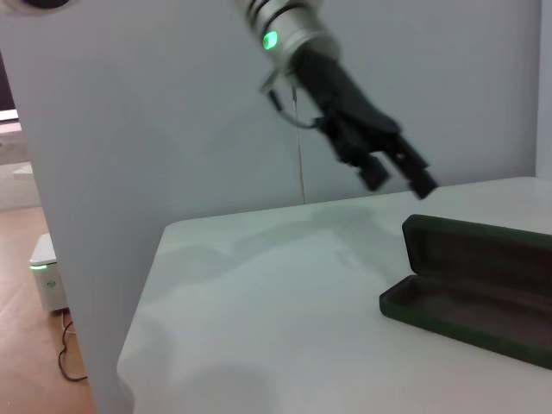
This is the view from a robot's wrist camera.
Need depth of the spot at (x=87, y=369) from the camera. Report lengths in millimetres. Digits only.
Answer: 852
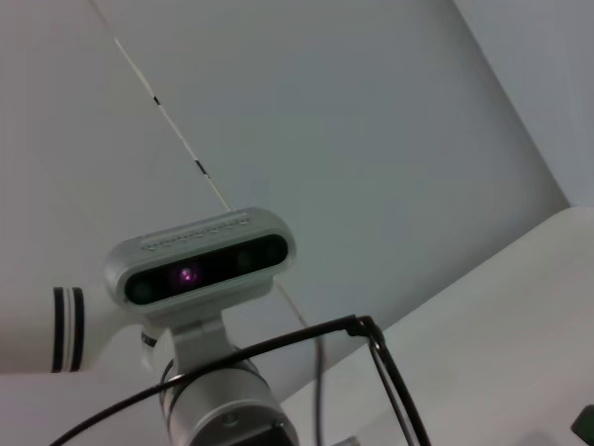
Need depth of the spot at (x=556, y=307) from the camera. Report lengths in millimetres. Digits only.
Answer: 612
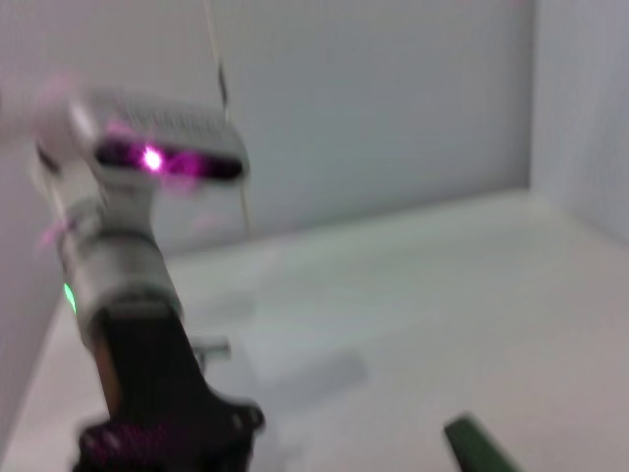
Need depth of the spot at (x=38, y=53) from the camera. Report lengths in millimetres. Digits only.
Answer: 601
